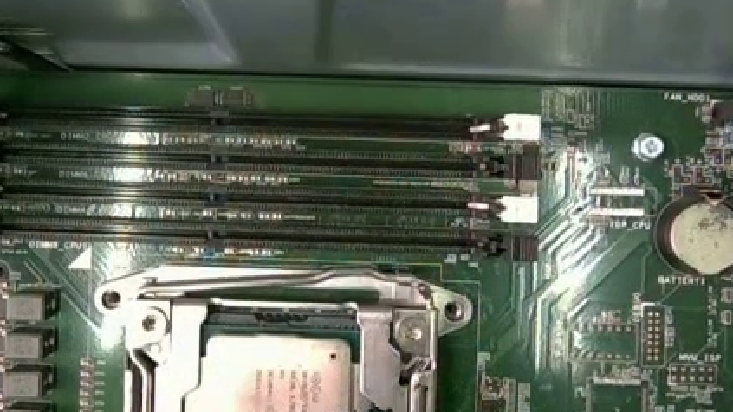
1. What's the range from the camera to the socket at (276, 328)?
18.4 cm
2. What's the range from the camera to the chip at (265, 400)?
18.0 cm
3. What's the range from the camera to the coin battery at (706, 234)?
18.1 cm
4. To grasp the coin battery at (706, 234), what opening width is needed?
2.3 cm
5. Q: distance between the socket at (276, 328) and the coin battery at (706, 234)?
11.7 cm
